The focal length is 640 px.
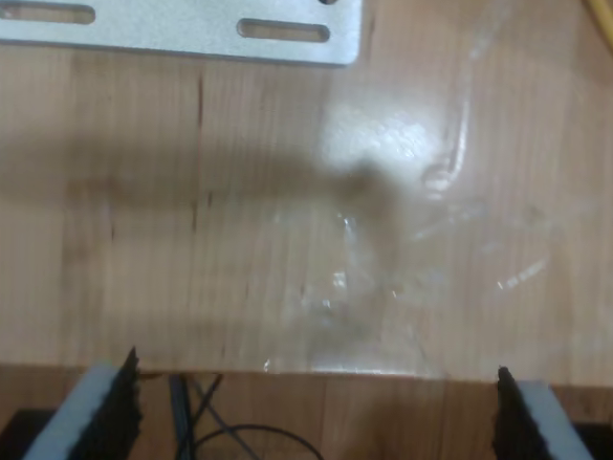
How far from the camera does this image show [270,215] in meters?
0.228

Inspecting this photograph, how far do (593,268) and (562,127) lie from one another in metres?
0.056

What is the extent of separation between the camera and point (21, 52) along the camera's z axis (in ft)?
0.696

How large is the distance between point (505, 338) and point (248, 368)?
9.8 centimetres

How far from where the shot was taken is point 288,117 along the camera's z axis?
0.738 ft

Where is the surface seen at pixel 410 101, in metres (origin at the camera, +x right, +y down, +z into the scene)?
(0.038, -0.047, 0.230)

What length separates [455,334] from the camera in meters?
0.241

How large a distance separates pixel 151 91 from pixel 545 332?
170 millimetres

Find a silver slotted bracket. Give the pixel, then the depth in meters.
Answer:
(189, 19), 0.212 meters

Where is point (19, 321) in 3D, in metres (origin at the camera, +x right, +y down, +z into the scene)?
(-0.098, 0.031, 0.223)

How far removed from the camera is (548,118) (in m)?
0.236

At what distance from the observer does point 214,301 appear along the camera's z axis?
0.229 metres

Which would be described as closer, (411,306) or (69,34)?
(69,34)

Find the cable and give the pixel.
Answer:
(612,25)

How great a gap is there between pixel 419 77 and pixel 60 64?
123 millimetres

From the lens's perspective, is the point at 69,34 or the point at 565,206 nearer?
the point at 69,34

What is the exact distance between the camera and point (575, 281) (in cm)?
24.4

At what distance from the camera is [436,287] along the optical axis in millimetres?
238
